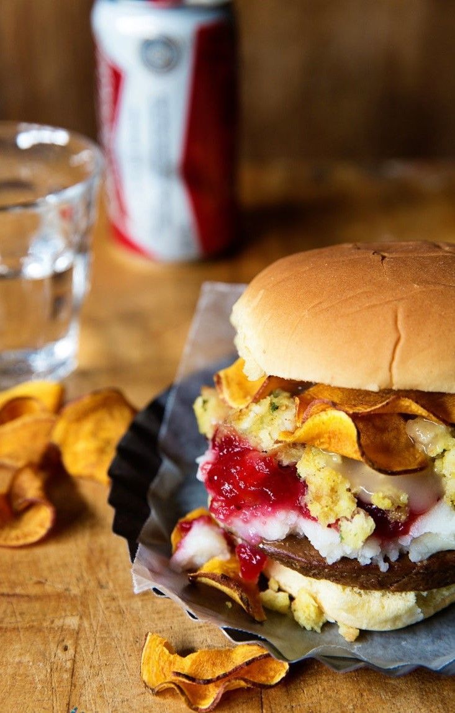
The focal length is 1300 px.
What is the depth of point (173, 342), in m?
0.621
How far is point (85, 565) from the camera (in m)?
0.459
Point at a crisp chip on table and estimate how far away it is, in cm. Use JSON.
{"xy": [92, 432], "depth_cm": 50.2}
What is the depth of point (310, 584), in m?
0.428
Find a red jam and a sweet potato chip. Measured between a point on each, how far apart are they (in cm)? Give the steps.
Red jam: at (249, 481), depth ≈ 42.4 cm
Sweet potato chip: at (359, 438), depth ≈ 39.1 cm
Difference in the image plane ≈ 3.6 cm
Depth difference = 42.4 - 39.1 = 3.3 cm
Straight-line distance = √(difference in the image plane² + depth difference²) = √(3.6² + 3.3²) = 4.9 cm
